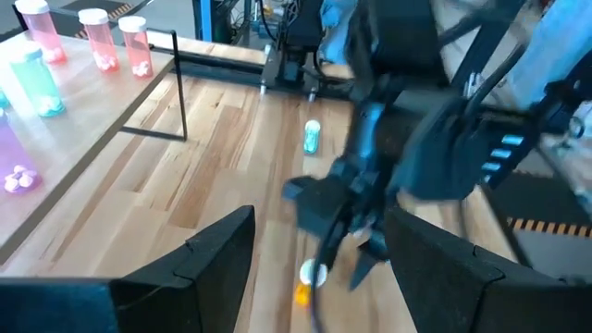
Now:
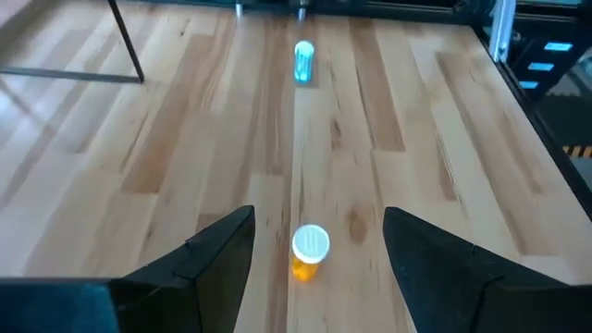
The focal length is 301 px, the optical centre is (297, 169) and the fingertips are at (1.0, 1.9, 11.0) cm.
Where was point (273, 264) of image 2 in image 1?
[280, 297]
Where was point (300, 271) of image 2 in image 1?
[302, 299]
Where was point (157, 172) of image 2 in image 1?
[195, 213]
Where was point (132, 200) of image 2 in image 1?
[175, 232]
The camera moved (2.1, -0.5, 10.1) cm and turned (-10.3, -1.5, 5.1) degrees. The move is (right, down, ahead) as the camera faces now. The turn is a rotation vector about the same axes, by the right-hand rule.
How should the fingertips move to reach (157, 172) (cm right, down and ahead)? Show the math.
Match in image 1: (195, 213)
Lens distortion: small
Without the rotation = (195, 213) rotated by (10.3, 1.5, -5.1) degrees = (207, 167)
Parallax in x = 207 - 157 = 50 px
Pixels from centre = 207 - 297 = -90 px
Depth = (focal length * move right - pixels from centre * move ahead) / parallax = (301 * 2.1 - (-90) * 10.1) / 50 = (632.1 - (-909)) / 50 = 1541.1 / 50 = 30.8 cm
Right of the camera ~ -14.5 cm
Down from the camera ~ 0.4 cm
Offset = (right, down, depth) - fingertips = (-14.5, 0.4, 30.8) - (1.0, 1.9, 11.0) = (-15.5, -1.5, 19.8) cm
If I closed now, would that point be between the fingertips? no
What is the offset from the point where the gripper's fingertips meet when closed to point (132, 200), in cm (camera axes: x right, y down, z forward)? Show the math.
Match in image 1: (175, 232)
Lens distortion: small
Without the rotation = (175, 232) rotated by (10.3, 1.5, -5.1) degrees = (190, 187)
Parallax in x = 190 - 132 = 58 px
Pixels from centre = 190 - 297 = -107 px
Depth = (focal length * move right - pixels from centre * move ahead) / parallax = (301 * 2.1 - (-107) * 10.1) / 58 = (632.1 - (-1080.7)) / 58 = 1712.8 / 58 = 29.5 cm
Right of the camera ~ -16.4 cm
Down from the camera ~ 3.1 cm
Offset = (right, down, depth) - fingertips = (-16.4, 3.1, 29.5) - (1.0, 1.9, 11.0) = (-17.4, 1.2, 18.5) cm
If I closed now, would that point be between the fingertips? no
